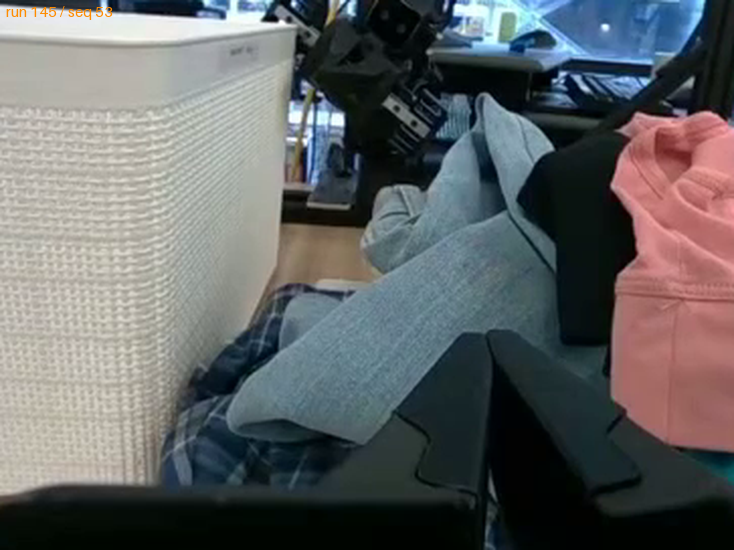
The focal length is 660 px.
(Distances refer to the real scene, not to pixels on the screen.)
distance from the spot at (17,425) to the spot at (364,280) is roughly 31.9 cm
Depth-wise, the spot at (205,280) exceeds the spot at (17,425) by 6.0 cm.
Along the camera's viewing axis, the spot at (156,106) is 26.1 cm out.
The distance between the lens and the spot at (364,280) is 57.3 cm.
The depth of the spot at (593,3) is 280.2 cm.
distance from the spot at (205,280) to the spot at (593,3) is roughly 293.8 cm
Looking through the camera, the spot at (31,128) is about 24.5 cm away.
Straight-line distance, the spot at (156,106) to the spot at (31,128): 4.5 cm.
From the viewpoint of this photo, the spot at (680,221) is 20.4 cm away.
